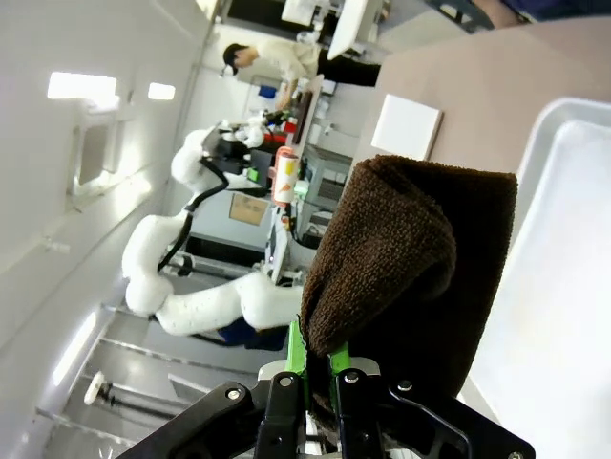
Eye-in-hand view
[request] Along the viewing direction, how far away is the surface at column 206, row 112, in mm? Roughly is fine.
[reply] 5420
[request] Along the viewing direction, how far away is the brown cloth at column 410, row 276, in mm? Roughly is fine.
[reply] 108
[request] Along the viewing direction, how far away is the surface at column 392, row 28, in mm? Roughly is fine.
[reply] 3342
